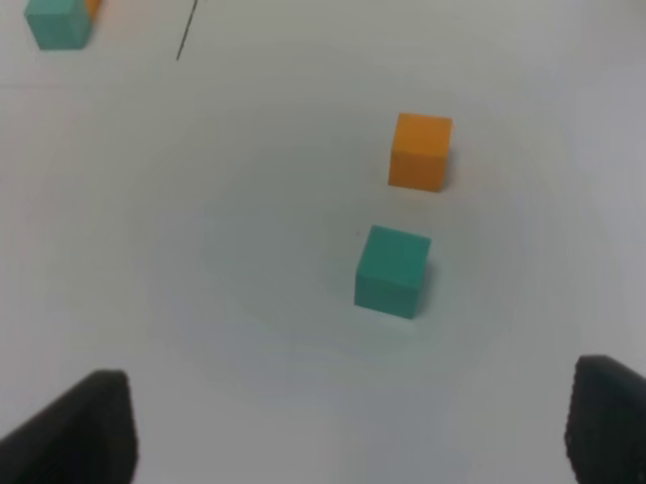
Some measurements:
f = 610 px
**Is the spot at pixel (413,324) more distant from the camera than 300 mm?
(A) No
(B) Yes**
(B) Yes

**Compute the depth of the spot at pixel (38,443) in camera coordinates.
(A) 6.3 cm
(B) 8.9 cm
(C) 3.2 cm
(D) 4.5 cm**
(B) 8.9 cm

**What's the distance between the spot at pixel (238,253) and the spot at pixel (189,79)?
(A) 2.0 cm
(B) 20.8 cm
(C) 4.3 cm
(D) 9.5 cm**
(B) 20.8 cm

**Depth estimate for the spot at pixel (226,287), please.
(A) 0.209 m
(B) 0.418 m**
(B) 0.418 m

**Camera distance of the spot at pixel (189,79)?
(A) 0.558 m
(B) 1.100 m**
(A) 0.558 m

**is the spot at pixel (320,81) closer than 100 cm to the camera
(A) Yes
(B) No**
(A) Yes

